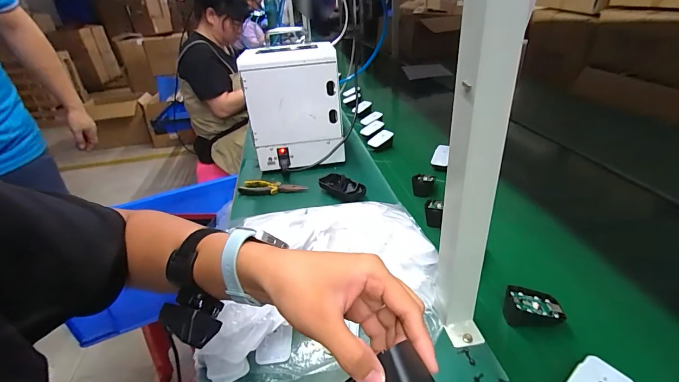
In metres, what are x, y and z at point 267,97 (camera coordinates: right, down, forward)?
(-0.163, -0.211, 0.796)

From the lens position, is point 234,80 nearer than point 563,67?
Yes

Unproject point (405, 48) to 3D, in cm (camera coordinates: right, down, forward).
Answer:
(42.8, -92.9, 227.8)

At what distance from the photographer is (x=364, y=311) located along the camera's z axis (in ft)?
0.978

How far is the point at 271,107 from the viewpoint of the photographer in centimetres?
80.7

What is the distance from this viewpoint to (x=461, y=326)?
0.448 metres

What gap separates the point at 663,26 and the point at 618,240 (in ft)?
3.459

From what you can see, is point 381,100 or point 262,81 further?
point 381,100

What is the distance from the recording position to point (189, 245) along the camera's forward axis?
34.2 centimetres

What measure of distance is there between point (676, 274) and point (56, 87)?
1619 mm

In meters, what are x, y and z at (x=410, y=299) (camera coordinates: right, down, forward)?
(0.053, 0.082, 0.263)

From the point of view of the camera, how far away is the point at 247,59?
0.754m

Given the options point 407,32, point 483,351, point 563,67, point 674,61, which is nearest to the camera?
point 483,351

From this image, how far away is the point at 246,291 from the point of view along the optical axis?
30.5 centimetres

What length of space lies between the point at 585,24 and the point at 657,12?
13.02 inches

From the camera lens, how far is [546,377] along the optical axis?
0.410 meters

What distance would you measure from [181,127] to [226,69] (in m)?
0.817

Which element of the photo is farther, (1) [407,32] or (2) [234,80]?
(1) [407,32]

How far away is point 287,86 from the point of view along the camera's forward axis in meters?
0.787

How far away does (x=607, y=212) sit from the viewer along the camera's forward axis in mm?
744

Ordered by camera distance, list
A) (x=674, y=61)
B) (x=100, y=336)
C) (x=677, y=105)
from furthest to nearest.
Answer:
1. (x=674, y=61)
2. (x=677, y=105)
3. (x=100, y=336)

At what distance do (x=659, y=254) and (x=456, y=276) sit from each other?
0.461m

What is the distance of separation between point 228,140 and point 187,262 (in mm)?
1263
